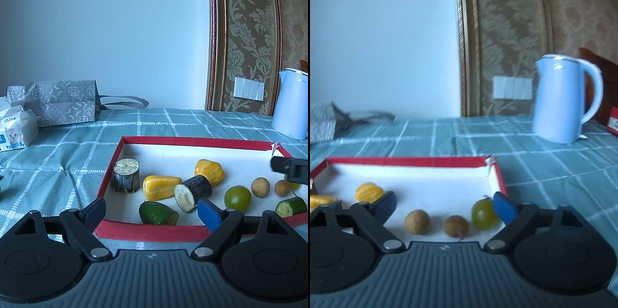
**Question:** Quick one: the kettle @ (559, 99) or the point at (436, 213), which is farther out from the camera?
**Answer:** That would be the kettle @ (559, 99).

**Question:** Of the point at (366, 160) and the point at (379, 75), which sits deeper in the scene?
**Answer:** It would be the point at (379, 75).

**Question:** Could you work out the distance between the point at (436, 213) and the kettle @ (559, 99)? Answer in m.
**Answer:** approx 0.404 m

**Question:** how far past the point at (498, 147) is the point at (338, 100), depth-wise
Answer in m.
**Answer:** The point at (338, 100) is 0.219 m farther back.

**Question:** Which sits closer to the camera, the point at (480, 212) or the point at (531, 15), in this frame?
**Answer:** The nearer one is the point at (480, 212).

